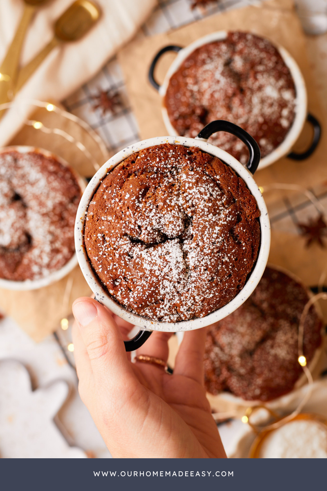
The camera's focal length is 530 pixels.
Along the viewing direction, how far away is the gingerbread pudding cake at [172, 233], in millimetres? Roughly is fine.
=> 276 mm
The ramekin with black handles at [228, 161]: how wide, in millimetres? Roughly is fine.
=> 103 mm
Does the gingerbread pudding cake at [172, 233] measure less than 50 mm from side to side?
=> No
